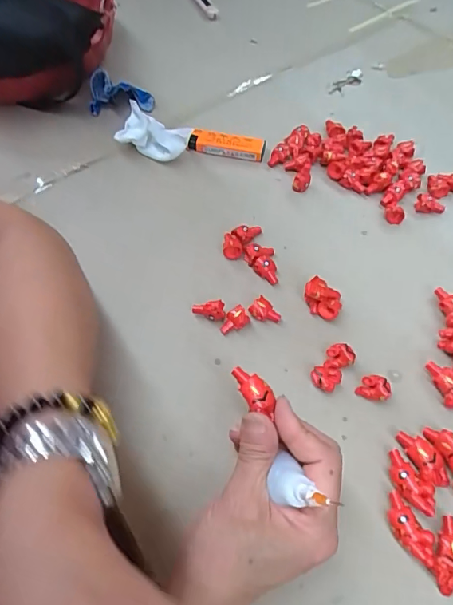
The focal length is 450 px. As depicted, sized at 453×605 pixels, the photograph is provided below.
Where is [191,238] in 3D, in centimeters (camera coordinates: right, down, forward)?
(-3.3, -5.9, 41.9)

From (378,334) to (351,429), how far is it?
0.08 metres

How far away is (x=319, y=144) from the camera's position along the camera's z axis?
450 mm

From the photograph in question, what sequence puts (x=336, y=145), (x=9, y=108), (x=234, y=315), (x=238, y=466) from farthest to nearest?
(x=9, y=108)
(x=336, y=145)
(x=234, y=315)
(x=238, y=466)

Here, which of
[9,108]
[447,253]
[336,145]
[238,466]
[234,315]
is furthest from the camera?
[9,108]

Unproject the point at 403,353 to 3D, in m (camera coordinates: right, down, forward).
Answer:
(0.137, 0.039, 0.352)

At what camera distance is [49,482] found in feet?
0.52

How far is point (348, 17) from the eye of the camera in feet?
2.04

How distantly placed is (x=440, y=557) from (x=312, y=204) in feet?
0.96

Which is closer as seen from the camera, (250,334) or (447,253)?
(250,334)

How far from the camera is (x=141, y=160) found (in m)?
0.46

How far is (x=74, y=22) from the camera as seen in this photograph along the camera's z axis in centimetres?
45.2

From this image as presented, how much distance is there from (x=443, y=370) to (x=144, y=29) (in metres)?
0.73

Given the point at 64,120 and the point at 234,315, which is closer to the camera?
the point at 234,315

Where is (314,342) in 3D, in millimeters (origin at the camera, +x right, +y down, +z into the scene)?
(70, 31, 359)

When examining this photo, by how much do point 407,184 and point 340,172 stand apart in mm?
64

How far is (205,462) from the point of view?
31.8cm

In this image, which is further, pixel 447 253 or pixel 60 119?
pixel 60 119

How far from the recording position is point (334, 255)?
15.80 inches

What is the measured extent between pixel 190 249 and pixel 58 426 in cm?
25.7

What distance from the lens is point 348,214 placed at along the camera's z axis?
1.381ft

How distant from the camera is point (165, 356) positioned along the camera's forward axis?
36.4 centimetres

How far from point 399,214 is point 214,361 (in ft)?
0.70
